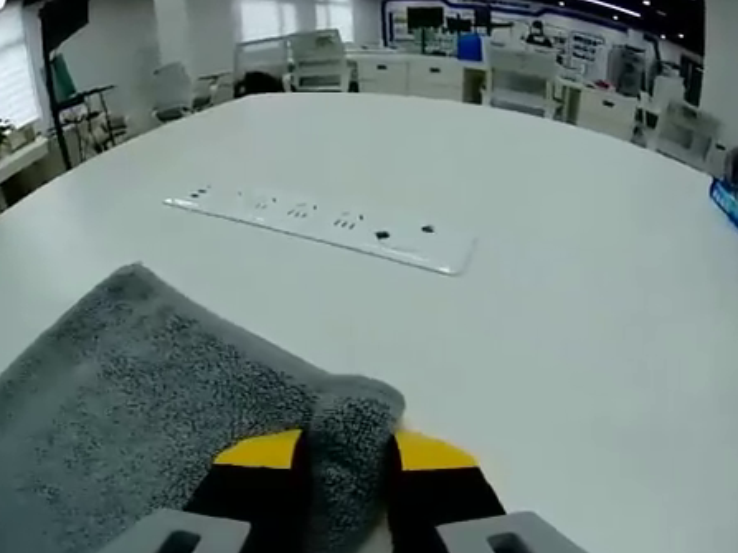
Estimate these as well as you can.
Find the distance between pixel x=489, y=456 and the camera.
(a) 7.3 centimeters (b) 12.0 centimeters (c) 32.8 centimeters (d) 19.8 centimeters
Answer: b
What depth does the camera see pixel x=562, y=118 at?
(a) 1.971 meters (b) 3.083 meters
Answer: a
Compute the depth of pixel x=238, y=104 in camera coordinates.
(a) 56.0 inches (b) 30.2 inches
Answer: b
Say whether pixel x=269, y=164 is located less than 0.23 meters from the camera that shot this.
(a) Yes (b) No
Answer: b
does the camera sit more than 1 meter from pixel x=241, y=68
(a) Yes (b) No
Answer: a
